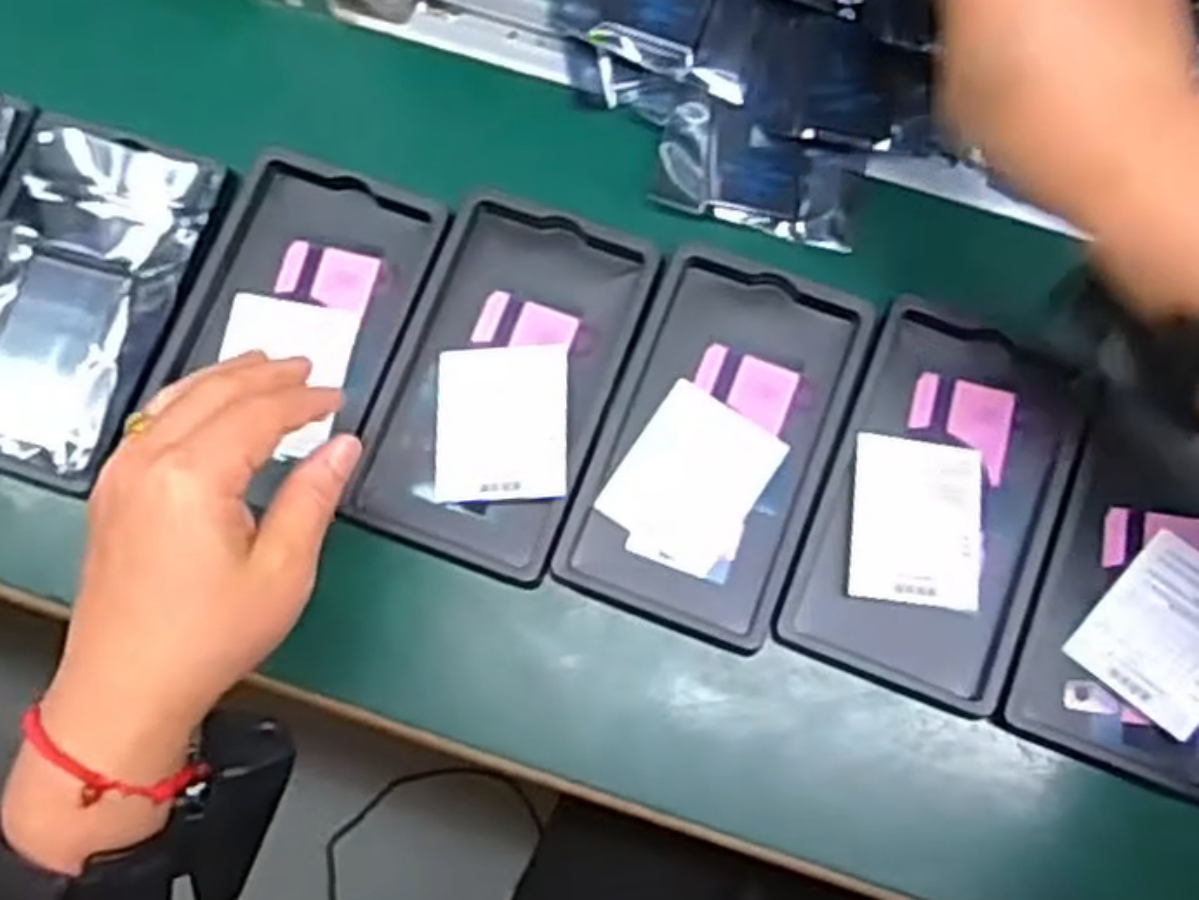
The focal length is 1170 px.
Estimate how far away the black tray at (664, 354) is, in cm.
50.4
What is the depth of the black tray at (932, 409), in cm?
49.4
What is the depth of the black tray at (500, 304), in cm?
51.3
